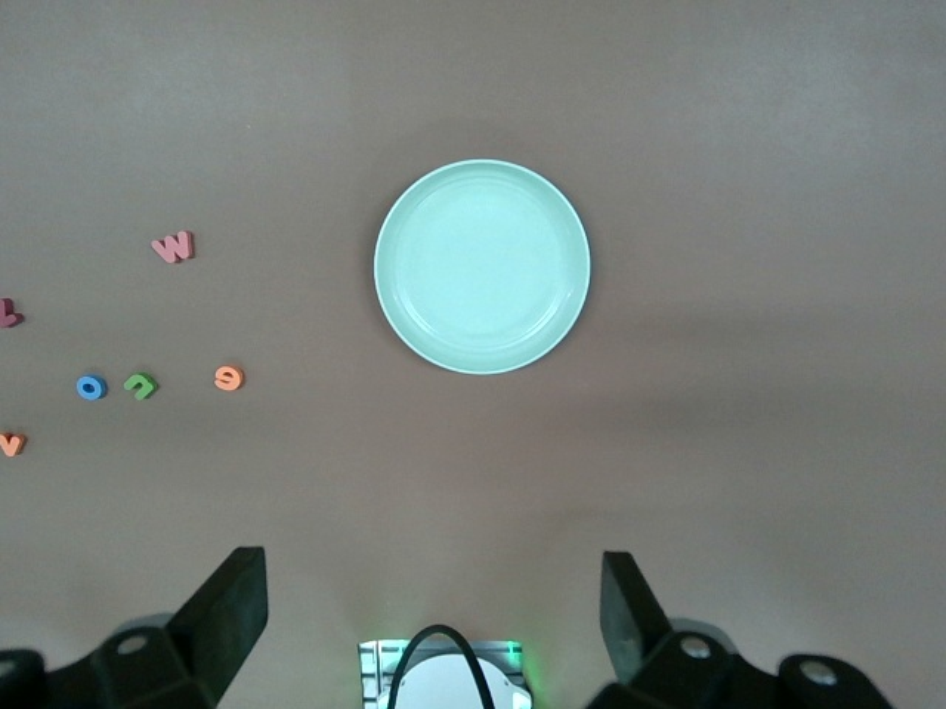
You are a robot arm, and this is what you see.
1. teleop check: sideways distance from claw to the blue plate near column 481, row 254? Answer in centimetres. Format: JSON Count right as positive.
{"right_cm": 1.9}
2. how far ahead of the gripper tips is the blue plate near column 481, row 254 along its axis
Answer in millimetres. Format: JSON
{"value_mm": 393}
